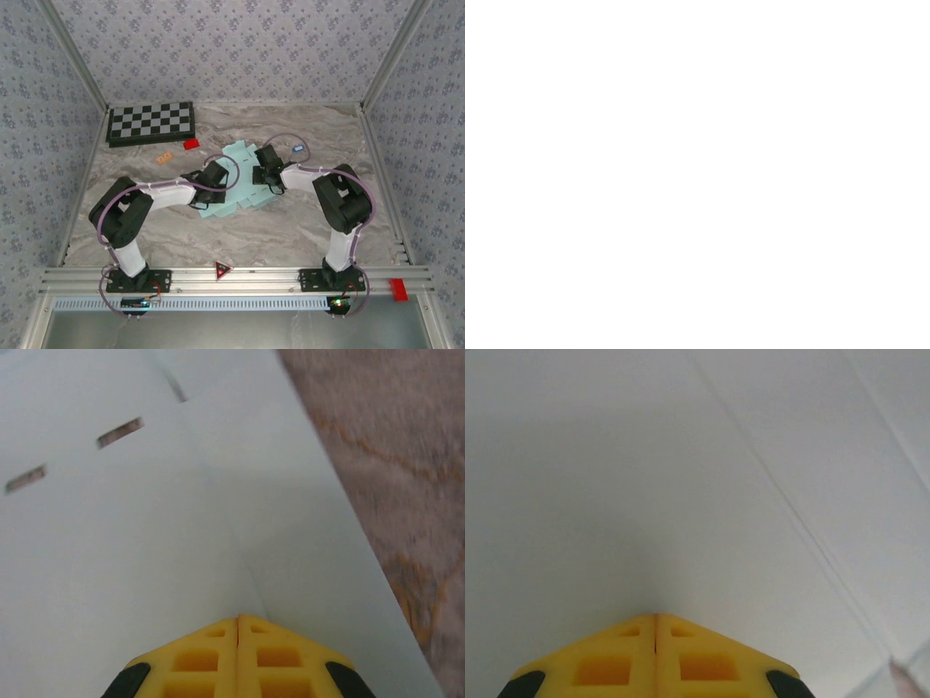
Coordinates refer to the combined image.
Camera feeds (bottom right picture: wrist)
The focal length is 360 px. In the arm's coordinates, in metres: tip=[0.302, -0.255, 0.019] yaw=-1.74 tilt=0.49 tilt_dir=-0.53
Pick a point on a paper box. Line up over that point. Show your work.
Paper box: pixel (626, 466)
Where the gripper would land: (652, 631)
Error right in the image ≈ -0.007 m
Error up in the image ≈ 0.045 m
Image right, in the arm's axes = (cos(yaw), sin(yaw)) = (cos(-1.74), sin(-1.74)) = (-0.168, -0.986)
Image up, in the arm's axes = (-sin(yaw), cos(yaw)) = (0.986, -0.168)
Move = error right × image right + error up × image up = -0.007 × (-0.168, -0.986) + 0.045 × (0.986, -0.168) = (0.046, -0.001) m
Goal = tip + move = (0.302, -0.255) + (0.046, -0.001) = (0.348, -0.256) m
Length of the move = √(0.046² + (-0.001)²) = 0.046 m
Lined up already (within 0.02 m)? 0.046 ≥ 0.02, so no
